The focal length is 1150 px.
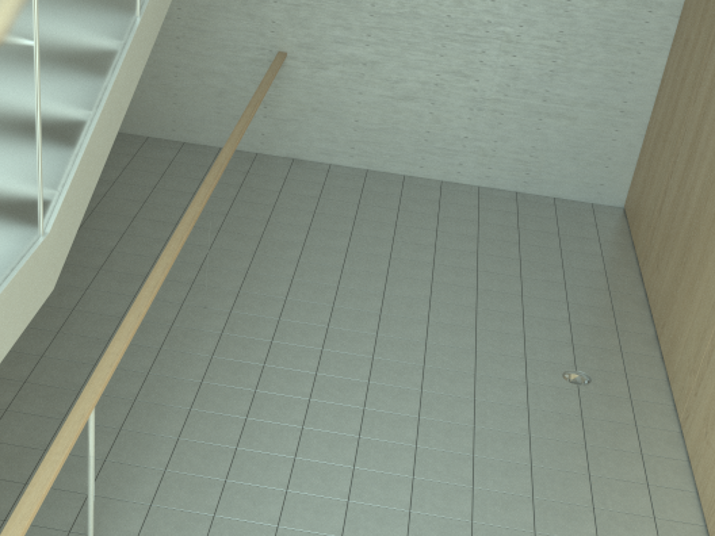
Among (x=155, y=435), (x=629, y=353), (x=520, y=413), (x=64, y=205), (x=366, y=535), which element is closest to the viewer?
(x=64, y=205)

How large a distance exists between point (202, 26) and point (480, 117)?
241 centimetres

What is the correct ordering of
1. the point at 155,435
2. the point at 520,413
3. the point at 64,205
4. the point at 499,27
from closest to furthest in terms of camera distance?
the point at 64,205
the point at 155,435
the point at 520,413
the point at 499,27

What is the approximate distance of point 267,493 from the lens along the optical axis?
5822 millimetres

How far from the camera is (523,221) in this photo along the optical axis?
32.3 ft

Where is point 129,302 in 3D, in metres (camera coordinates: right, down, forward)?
(-1.49, 0.22, 7.59)

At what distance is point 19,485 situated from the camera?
5.59 meters

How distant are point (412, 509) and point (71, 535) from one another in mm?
1753

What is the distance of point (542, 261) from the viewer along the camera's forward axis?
9114 mm

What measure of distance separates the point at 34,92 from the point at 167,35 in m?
6.29

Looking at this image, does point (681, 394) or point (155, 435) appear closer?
point (155, 435)

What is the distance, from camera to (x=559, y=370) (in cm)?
753

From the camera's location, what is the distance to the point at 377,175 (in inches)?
409

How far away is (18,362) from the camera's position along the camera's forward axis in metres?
6.70

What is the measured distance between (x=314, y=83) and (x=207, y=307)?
125 inches

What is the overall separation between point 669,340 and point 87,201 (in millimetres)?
4380

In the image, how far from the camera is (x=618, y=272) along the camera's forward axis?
9112 millimetres

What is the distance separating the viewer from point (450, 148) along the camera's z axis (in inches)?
408

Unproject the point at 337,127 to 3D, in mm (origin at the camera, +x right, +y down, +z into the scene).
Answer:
(-183, -1140, 10374)

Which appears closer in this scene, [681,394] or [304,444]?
[304,444]

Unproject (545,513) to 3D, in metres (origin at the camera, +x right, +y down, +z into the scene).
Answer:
(0.99, 1.27, 6.01)

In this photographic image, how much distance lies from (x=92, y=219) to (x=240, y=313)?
1733 mm
